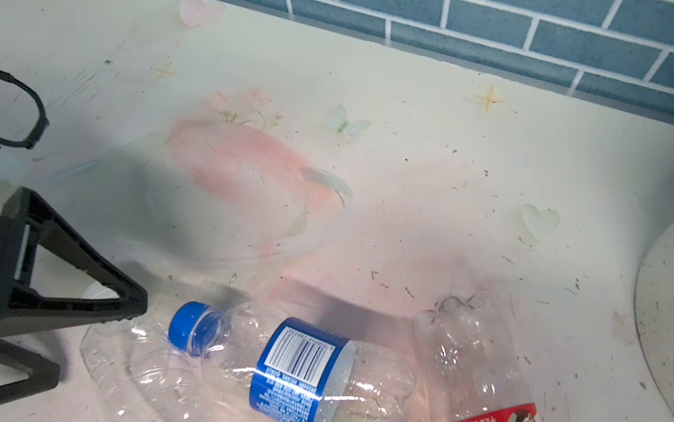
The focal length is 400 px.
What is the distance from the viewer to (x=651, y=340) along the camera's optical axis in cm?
25.1

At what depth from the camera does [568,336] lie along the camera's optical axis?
274mm

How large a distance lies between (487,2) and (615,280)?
0.910 ft

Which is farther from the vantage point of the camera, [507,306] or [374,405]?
[507,306]

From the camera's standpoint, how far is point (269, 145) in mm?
386

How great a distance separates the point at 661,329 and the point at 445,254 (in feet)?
0.51

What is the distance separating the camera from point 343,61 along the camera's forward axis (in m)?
0.44

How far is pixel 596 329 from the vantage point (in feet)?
0.90

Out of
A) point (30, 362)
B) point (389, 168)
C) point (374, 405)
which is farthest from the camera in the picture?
point (389, 168)

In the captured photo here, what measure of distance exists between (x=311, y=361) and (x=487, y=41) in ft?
1.21

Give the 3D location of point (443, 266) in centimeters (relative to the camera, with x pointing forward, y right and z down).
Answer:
(31.1, 8.7, 4.2)

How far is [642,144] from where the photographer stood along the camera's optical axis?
35.5 cm

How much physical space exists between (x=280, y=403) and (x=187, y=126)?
271mm

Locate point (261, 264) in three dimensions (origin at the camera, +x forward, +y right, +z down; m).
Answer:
(0.325, -0.056, 0.041)

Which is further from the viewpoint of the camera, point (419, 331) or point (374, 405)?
point (419, 331)

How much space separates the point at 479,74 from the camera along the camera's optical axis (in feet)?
1.37

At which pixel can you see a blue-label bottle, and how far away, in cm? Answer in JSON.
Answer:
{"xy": [302, 381], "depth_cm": 22.3}

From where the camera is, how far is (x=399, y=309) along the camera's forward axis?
29.6 cm
